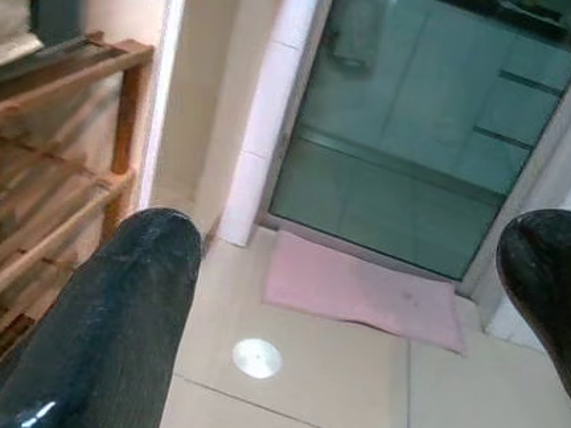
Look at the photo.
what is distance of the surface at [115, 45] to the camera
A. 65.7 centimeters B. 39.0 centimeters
A
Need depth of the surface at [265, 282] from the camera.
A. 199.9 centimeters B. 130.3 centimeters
B
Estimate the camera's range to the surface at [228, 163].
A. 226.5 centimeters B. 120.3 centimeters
B
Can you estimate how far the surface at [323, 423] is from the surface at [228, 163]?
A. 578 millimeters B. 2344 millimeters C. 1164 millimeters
A
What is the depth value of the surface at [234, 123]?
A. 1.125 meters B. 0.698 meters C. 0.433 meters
A
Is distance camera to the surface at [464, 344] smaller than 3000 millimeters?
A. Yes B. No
A
